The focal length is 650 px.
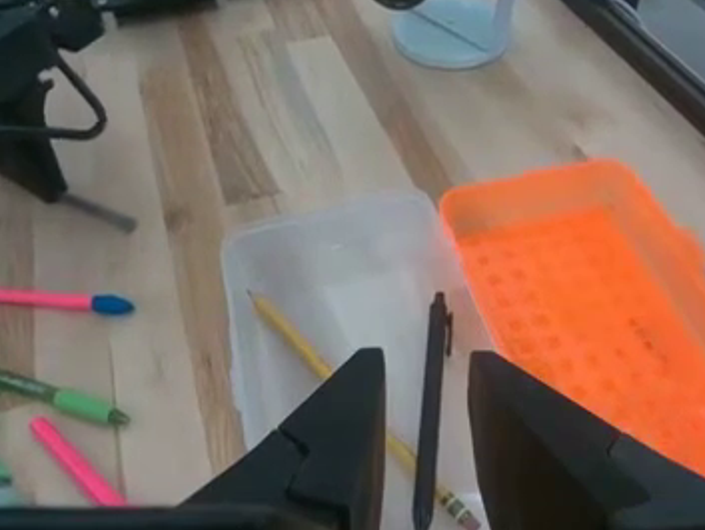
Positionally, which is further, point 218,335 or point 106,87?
point 106,87

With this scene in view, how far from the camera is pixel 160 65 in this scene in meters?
0.573

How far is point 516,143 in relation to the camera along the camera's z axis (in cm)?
48.9

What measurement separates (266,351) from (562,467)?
0.319m

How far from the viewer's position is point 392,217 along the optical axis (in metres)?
0.409

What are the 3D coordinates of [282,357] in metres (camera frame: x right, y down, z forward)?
(-0.040, 0.053, 0.374)

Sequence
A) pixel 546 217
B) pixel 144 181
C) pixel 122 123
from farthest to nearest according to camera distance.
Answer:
pixel 122 123
pixel 144 181
pixel 546 217

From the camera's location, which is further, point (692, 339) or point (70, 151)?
point (70, 151)

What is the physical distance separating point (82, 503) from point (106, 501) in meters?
0.016

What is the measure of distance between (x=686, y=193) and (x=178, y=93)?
0.402 meters

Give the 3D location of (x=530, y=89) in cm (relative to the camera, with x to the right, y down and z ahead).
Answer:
(14.6, -14.4, 53.0)

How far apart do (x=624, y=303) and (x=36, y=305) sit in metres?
0.360

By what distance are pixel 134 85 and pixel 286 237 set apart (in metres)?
0.249

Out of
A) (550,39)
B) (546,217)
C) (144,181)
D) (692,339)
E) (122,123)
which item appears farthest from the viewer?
(550,39)

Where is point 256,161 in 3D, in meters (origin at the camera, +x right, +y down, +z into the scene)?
(-0.071, -0.077, 0.487)

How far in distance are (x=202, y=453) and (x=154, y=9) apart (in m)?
0.451

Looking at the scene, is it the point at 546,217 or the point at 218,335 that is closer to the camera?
the point at 218,335

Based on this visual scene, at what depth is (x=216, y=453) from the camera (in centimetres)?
34.2

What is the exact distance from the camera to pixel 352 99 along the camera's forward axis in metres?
0.531

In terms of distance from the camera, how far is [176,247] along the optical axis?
435mm

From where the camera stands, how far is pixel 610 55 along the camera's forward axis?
557mm

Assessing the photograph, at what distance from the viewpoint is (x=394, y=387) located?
358mm

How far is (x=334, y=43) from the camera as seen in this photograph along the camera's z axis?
58.4cm
